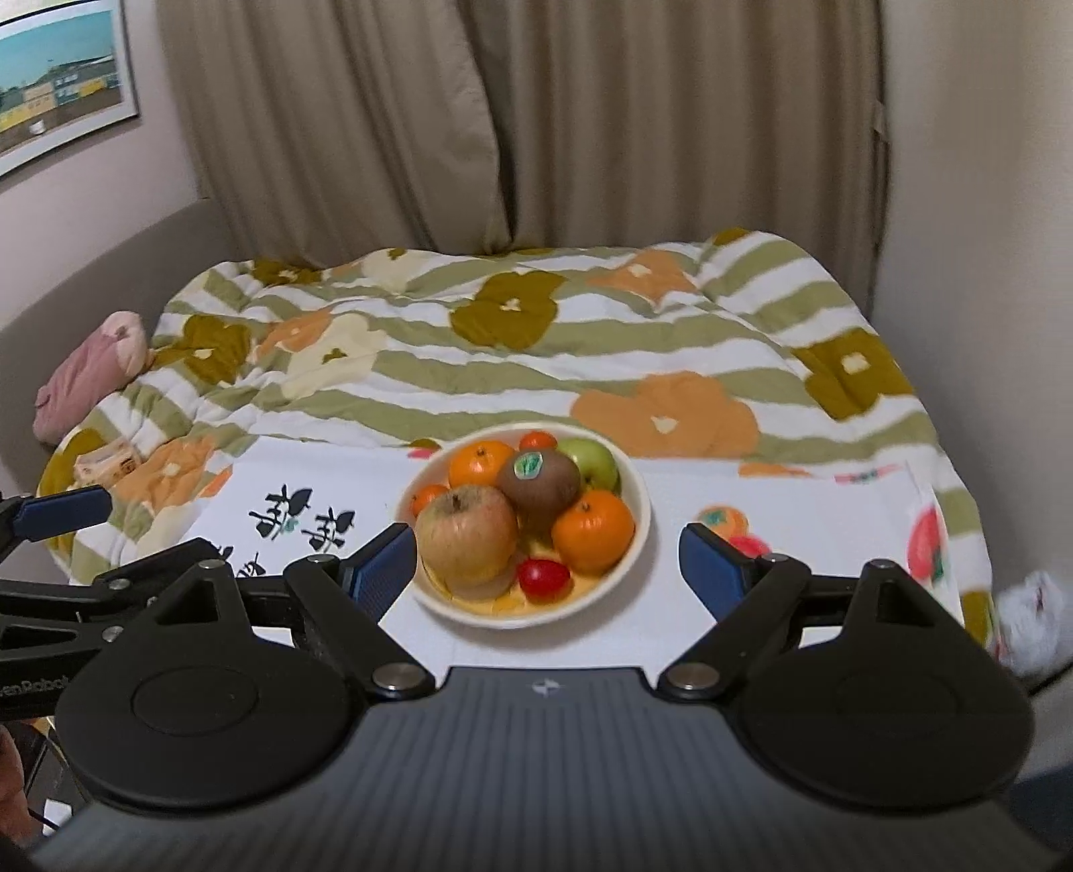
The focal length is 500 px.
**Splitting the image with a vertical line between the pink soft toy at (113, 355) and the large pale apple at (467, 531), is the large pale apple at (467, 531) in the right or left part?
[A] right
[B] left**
[A]

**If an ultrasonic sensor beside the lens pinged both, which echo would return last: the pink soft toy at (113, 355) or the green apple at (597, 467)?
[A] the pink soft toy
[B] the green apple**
[A]

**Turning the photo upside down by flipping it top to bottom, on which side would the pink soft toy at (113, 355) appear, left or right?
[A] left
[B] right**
[A]

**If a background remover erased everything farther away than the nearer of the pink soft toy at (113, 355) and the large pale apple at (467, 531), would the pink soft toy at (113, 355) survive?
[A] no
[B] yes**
[A]

